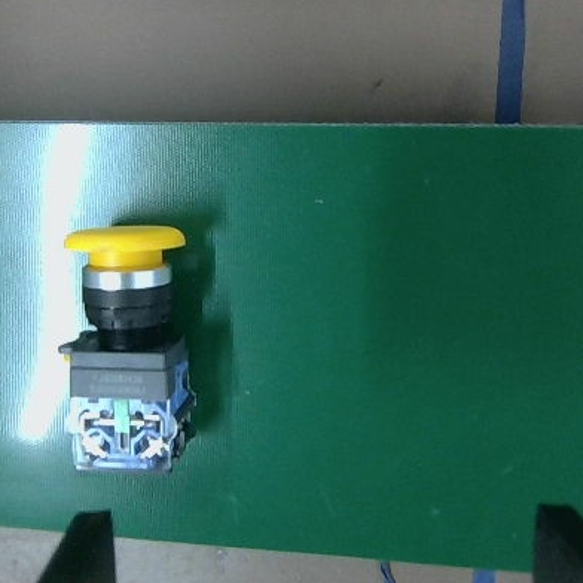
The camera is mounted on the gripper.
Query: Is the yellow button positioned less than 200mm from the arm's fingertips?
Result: yes
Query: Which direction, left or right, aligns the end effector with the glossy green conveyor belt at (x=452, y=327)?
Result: right
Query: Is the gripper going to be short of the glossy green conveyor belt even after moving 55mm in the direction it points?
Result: yes
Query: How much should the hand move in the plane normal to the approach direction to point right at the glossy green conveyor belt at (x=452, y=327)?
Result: right by 50mm and up by 31mm
